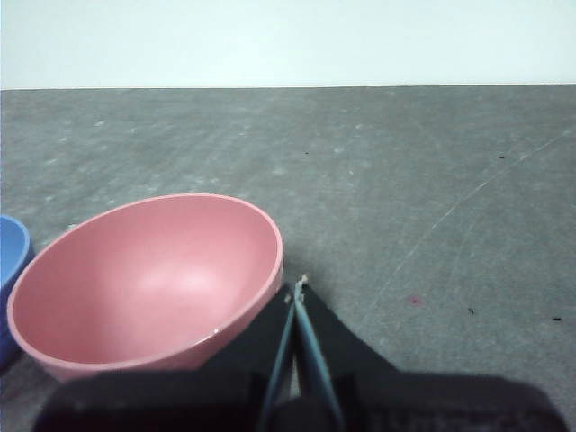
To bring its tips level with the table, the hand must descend 12.3 centimeters.
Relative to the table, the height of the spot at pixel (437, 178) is 0.0 centimeters.
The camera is 21.8 centimeters above the table.
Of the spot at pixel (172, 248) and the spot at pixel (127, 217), the spot at pixel (172, 248) is lower.
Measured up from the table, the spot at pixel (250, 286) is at 2.4 centimeters.
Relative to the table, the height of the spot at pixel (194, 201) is 6.8 centimeters.
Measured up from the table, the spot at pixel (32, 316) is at 6.1 centimeters.
